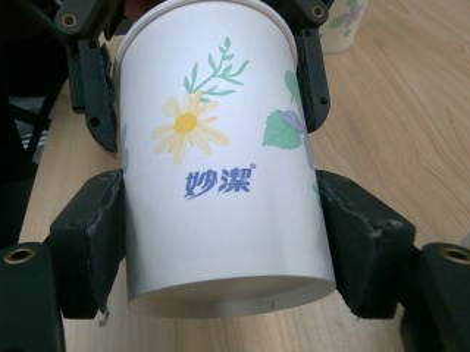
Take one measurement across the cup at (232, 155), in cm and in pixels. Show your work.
Real size ~ 4.8 cm
Endpoints: (122, 163), (309, 151)
Size in the image = sqrt((309 - 122)**2 + (163 - 151)**2) = 187 px
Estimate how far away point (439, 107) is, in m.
0.26
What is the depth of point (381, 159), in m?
0.23
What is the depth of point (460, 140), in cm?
23.5
